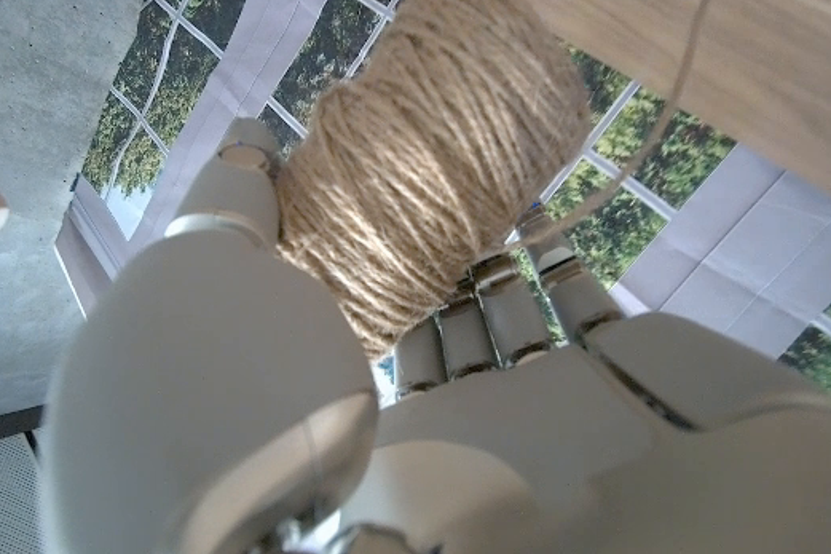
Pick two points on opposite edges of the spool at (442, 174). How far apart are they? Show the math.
True span ≈ 6.0 cm
Edge pixels: (338, 82), (510, 233)
Apparent span = √((510 - 338)² + (233 - 82)²) = 229 px
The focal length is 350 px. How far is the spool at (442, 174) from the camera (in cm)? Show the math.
Depth = focal length × true span / apparent span = 350 × 6.0 / 229 = 9.2 cm
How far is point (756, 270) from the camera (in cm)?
35.9
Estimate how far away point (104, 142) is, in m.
0.775
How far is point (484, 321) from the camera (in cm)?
11.6
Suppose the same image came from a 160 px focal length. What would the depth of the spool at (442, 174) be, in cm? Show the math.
Depth = focal length × true span / apparent span = 160 × 6.0 / 229 = 4.2 cm
